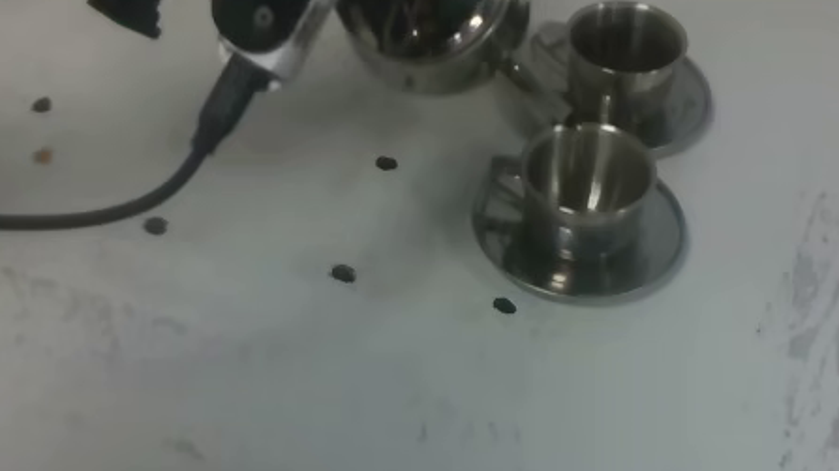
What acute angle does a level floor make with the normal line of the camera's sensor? about 45 deg
